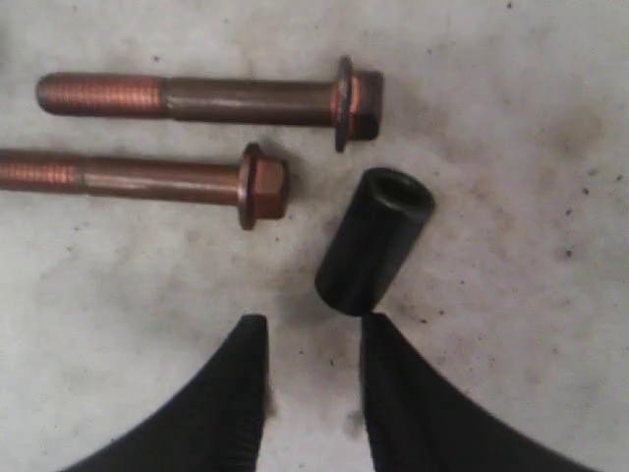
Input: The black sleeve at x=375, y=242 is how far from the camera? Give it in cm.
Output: 11.9 cm
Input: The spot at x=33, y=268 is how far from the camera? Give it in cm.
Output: 13.6 cm
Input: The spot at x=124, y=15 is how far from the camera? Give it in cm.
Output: 11.2 cm
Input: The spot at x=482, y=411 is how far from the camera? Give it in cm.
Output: 7.6 cm
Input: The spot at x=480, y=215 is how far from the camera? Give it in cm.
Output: 13.3 cm
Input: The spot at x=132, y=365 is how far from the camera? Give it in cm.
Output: 14.9 cm
